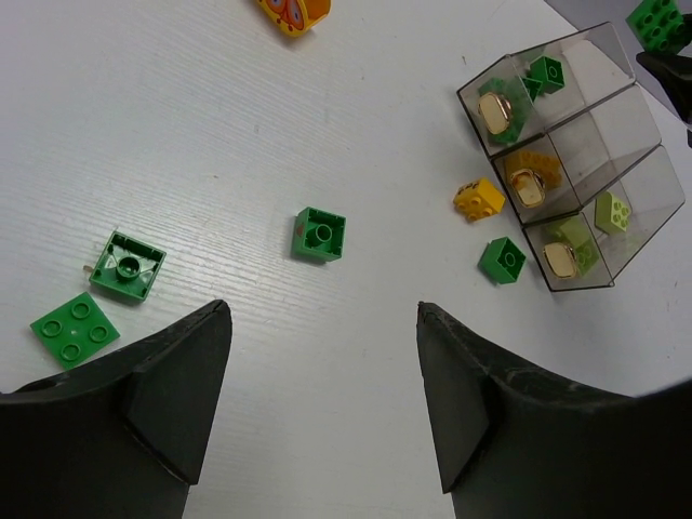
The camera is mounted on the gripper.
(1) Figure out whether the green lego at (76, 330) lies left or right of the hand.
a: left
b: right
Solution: a
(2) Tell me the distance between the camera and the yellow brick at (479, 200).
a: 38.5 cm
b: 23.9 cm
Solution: a
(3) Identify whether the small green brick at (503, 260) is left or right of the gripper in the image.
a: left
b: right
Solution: b
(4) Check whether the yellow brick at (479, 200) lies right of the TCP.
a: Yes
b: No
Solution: a
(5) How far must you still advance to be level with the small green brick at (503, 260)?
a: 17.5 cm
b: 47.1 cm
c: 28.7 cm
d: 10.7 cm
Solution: a
